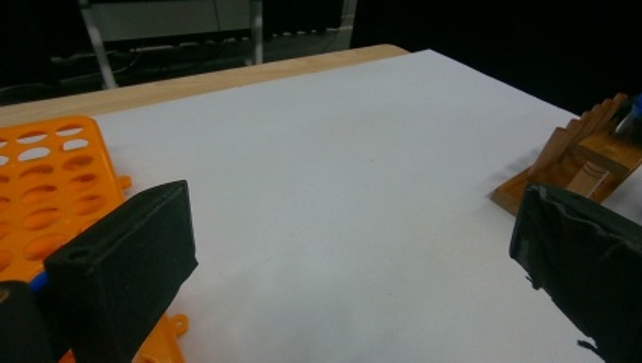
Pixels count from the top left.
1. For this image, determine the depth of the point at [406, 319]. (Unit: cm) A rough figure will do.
21 centimeters
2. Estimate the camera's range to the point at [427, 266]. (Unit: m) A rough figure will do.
0.25 meters
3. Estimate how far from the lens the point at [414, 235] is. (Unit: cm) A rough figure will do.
27 centimeters
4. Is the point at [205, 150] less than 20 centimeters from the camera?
no
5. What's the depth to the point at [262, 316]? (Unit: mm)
204 millimeters
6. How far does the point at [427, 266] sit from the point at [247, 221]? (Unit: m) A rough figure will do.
0.14 meters
